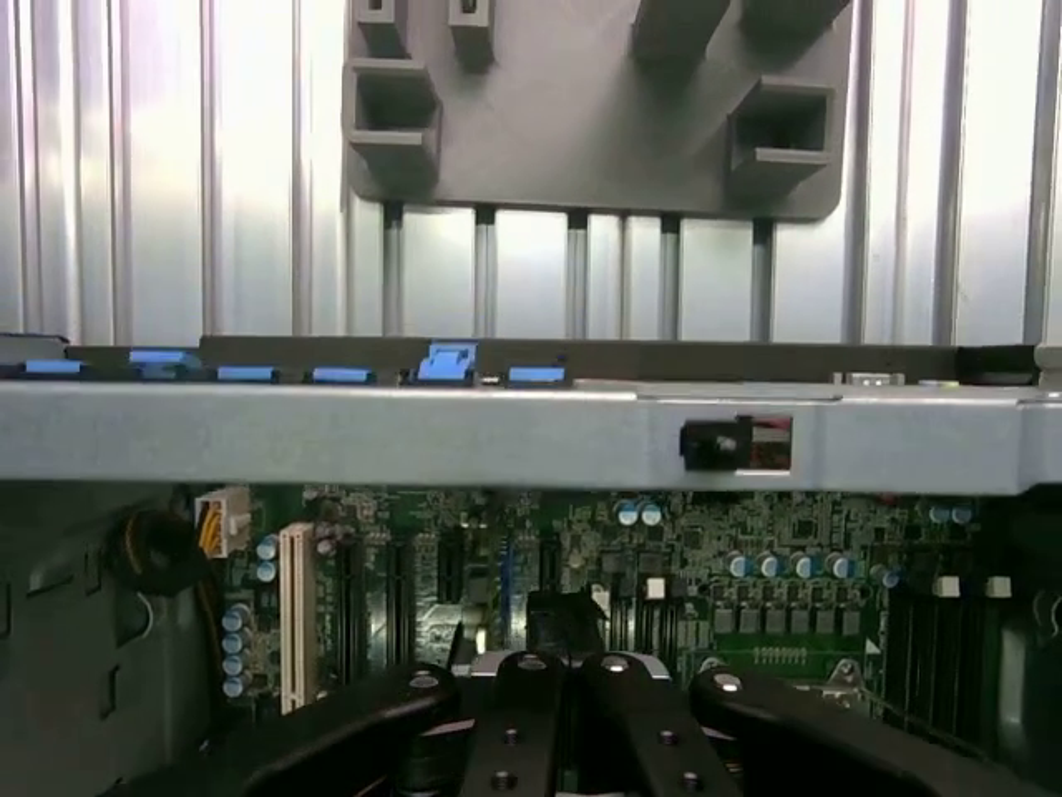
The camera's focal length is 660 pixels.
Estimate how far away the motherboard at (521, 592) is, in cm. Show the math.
Real size ≈ 29.8 cm
Endpoints: (224, 603), (962, 577)
Size in pixels = √((962 − 224)² + (603 − 577)²) = 738 px
Distance = focal length × real size / size in pixels = 660 × 29.8 / 738 = 26.7 cm
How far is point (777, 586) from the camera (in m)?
0.266
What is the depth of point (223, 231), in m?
0.278
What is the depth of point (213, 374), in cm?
13.6
